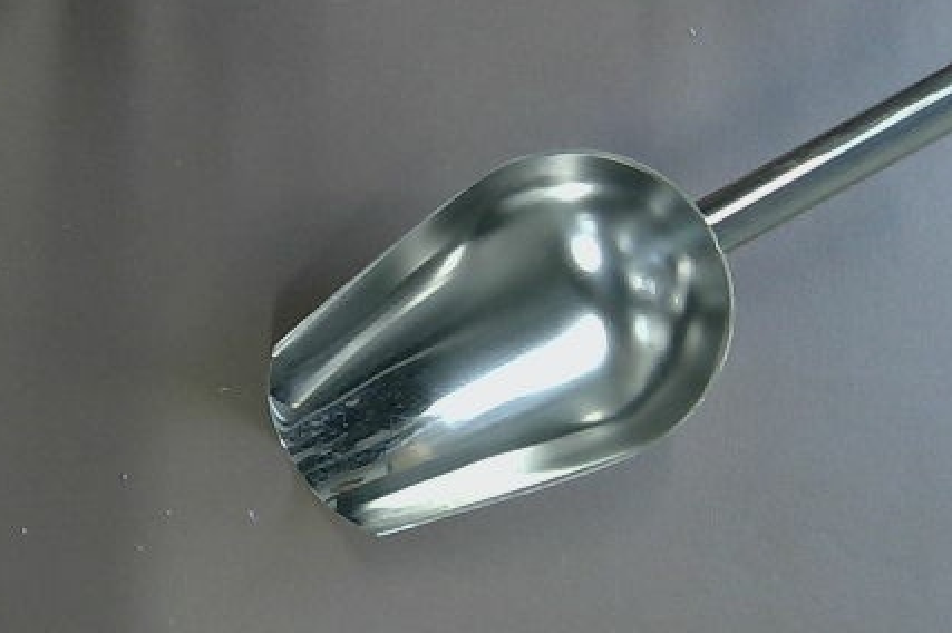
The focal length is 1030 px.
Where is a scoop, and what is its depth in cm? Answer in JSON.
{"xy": [509, 368], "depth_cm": 32.8}
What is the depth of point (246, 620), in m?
0.34
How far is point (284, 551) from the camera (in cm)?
34.7
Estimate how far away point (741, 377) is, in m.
0.36
